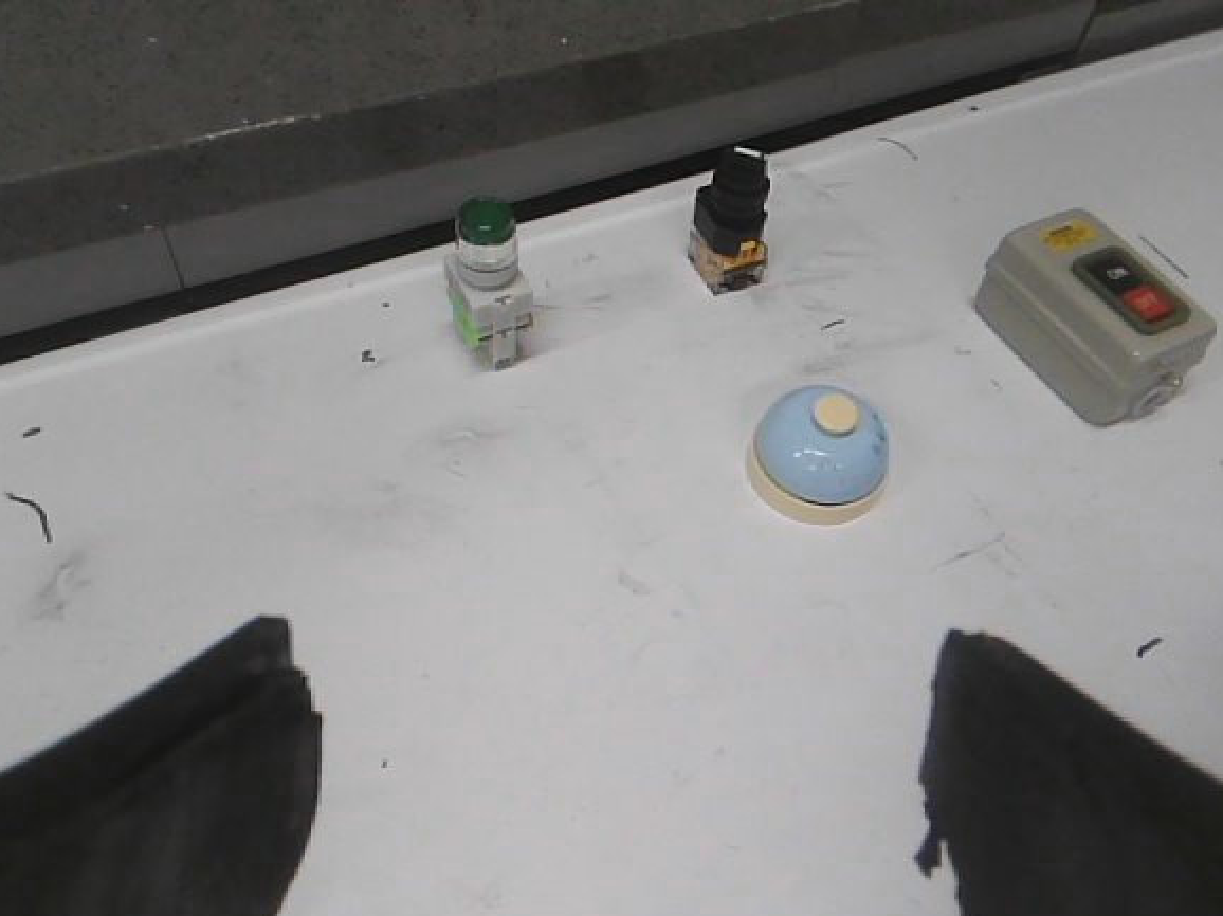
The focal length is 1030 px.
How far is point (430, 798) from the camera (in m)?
0.38
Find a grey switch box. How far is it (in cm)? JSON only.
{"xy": [1105, 328], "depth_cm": 47.8}
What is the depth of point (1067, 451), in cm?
49.7
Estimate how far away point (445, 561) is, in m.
0.43
